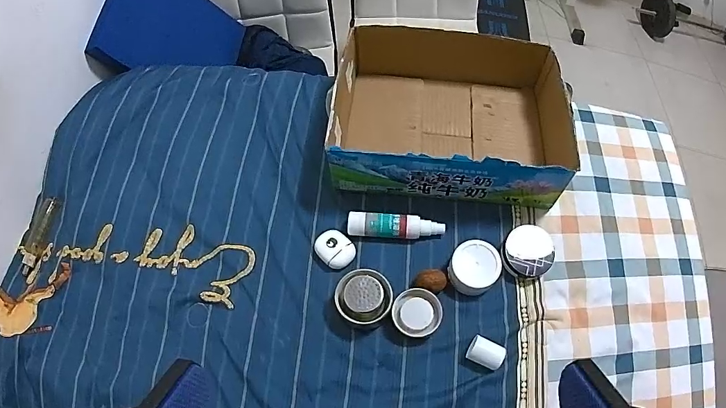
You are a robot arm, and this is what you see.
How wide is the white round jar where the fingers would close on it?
7.6 cm.
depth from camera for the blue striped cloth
55.3 cm.
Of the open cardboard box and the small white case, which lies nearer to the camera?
The small white case.
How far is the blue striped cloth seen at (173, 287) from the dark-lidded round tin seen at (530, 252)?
50.2 cm.
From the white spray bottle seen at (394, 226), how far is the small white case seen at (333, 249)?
8.7 cm.
